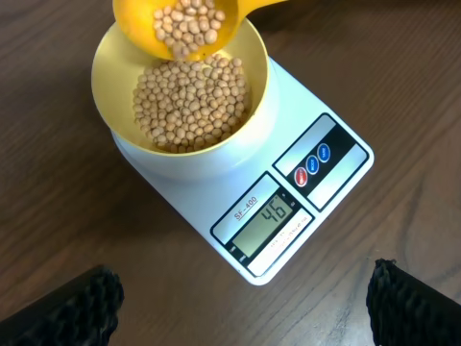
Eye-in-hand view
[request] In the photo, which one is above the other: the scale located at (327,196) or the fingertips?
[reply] The scale located at (327,196).
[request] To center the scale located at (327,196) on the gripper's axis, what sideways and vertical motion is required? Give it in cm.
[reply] Right 7 cm; down 6 cm.
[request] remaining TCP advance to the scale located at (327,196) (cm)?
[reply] Approximately 15 cm.
